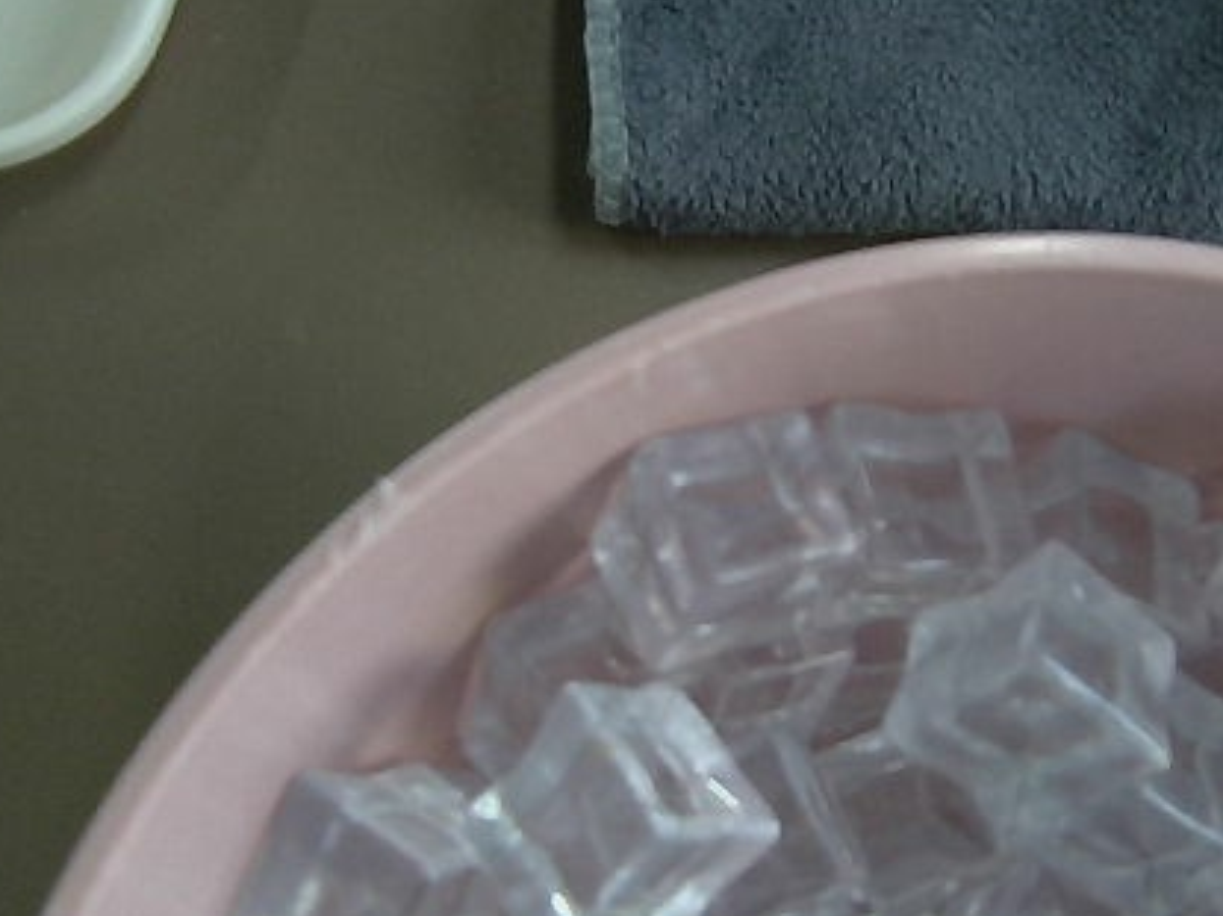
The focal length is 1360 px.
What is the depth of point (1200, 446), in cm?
16.4
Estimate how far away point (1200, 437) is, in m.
0.162
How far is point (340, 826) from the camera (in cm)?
14.6
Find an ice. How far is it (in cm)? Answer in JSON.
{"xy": [623, 823], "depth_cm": 15.5}
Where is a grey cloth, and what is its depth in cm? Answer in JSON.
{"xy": [897, 7], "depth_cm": 23.3}
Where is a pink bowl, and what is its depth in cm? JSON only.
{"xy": [1218, 360], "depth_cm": 14.9}
